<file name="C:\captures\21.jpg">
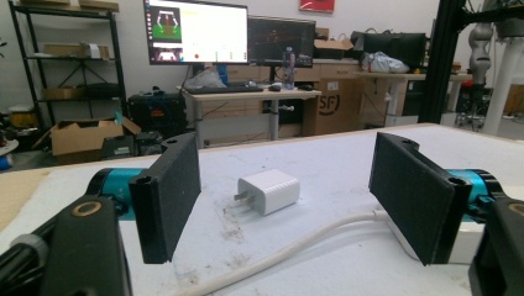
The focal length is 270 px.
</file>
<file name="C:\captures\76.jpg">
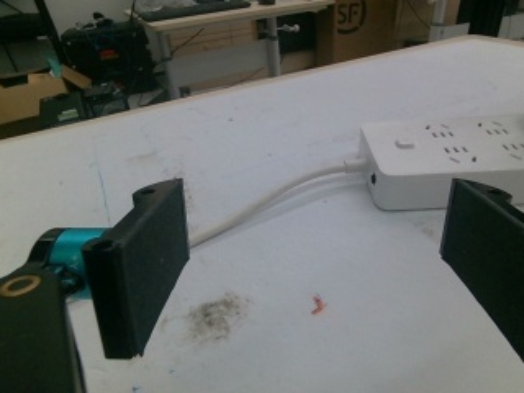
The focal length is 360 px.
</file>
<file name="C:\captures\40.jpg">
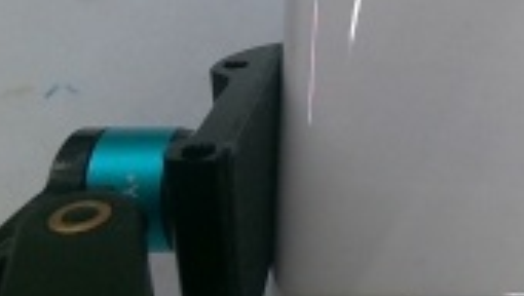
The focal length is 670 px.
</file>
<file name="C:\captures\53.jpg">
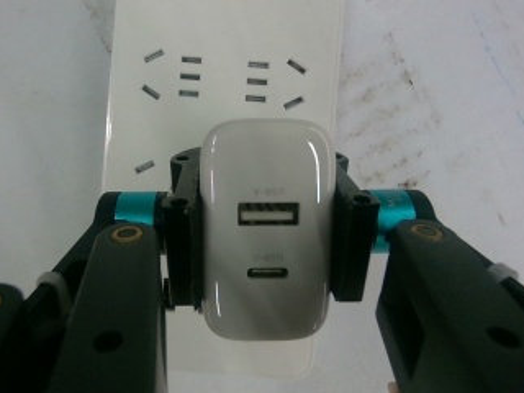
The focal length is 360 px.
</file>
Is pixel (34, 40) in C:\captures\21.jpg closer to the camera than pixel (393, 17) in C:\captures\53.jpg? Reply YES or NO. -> NO
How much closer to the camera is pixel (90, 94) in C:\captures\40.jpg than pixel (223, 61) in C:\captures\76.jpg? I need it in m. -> 1.78
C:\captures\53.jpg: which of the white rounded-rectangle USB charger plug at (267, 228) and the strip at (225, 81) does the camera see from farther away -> strip
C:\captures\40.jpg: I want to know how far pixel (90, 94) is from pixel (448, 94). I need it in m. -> 0.09
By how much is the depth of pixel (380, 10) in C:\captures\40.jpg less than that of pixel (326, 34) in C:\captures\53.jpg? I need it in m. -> 0.05
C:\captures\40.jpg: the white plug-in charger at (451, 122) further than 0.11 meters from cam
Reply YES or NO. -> NO
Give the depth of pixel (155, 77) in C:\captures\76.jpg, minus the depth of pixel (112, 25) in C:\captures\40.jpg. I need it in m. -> 2.46
